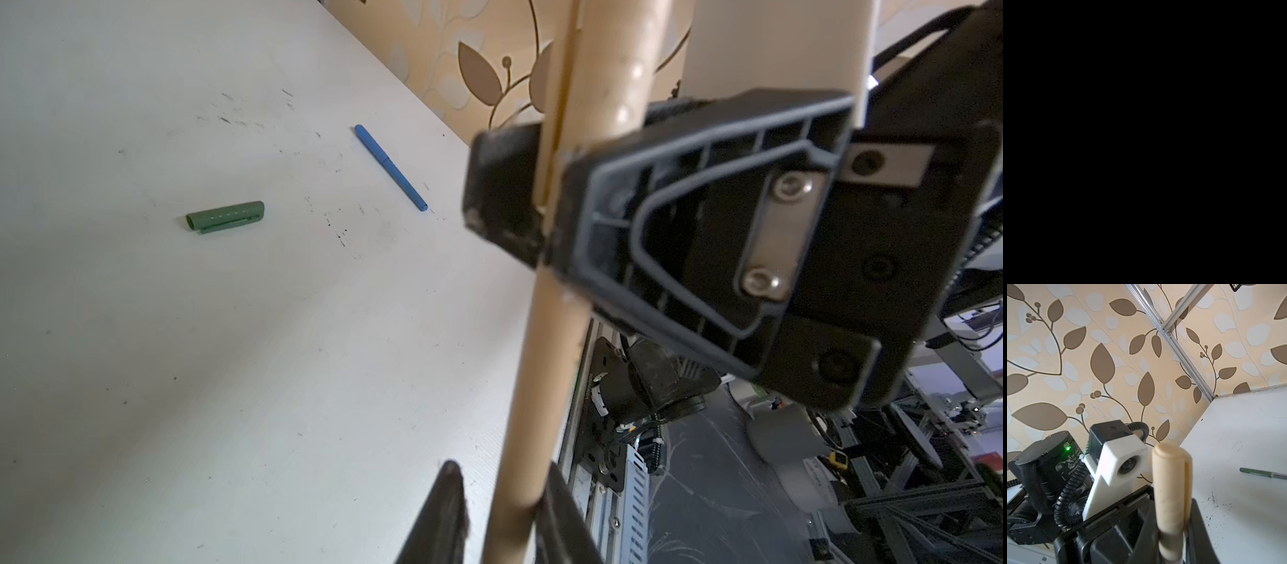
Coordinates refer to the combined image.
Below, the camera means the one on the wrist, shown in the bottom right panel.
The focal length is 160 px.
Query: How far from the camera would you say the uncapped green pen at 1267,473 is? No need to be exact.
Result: Roughly 13 inches.
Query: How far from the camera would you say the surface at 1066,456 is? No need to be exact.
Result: Roughly 8 inches.
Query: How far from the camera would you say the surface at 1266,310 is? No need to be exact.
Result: Roughly 16 inches.
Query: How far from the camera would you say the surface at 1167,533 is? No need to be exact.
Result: Roughly 3 inches.
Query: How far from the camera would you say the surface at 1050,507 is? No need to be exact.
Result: Roughly 8 inches.
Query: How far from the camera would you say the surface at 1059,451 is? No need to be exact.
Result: Roughly 7 inches.
